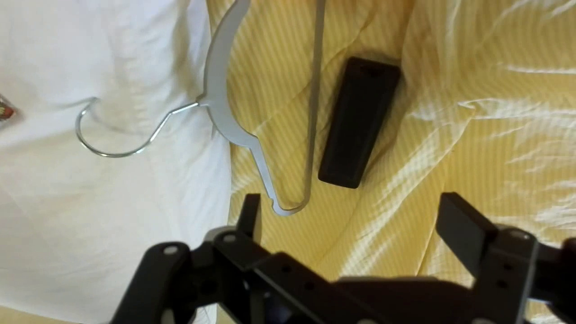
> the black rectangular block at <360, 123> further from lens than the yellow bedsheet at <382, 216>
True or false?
False.
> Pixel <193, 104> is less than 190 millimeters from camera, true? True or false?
False.
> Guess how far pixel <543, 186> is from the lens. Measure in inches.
15.1 inches.
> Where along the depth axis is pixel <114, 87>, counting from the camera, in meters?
0.222 meters.
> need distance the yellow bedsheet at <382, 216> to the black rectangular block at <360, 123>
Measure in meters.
0.143 meters.
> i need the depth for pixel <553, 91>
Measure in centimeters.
30.1 centimeters.
